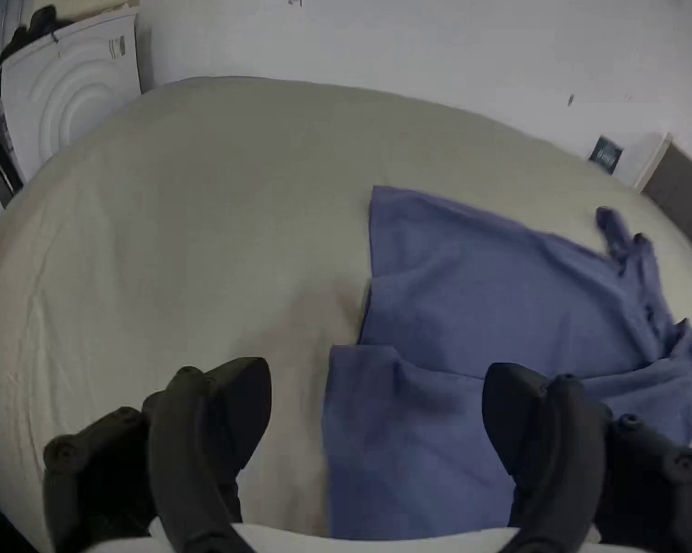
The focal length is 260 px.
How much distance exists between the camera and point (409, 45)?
0.545 meters

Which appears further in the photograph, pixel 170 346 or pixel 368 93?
pixel 368 93

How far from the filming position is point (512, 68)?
0.515 m

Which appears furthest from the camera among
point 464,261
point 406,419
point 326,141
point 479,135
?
point 479,135

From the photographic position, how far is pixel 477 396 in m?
0.152

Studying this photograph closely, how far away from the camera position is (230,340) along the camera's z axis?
0.162 meters

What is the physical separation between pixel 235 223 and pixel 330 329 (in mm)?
133

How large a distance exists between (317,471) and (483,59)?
96.2 cm

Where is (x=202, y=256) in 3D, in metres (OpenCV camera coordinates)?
(-0.121, -0.014, 0.199)

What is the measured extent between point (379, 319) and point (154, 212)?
248 mm

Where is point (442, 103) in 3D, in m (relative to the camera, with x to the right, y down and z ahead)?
(0.302, -0.560, 0.675)

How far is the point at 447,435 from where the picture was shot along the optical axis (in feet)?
0.452

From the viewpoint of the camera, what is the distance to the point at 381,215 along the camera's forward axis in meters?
0.244

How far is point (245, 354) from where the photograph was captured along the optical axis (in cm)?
15.8

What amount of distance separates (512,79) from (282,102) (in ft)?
2.351

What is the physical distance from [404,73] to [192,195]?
0.734 meters

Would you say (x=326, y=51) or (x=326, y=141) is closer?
(x=326, y=141)

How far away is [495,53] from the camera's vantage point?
19.51 inches

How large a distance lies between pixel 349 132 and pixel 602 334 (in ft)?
1.452

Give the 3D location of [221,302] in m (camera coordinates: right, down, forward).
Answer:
(-0.091, 0.020, 0.177)

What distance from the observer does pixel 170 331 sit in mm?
158

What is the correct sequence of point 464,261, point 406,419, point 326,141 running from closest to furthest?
point 406,419
point 464,261
point 326,141

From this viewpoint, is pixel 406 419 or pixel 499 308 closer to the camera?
pixel 406 419
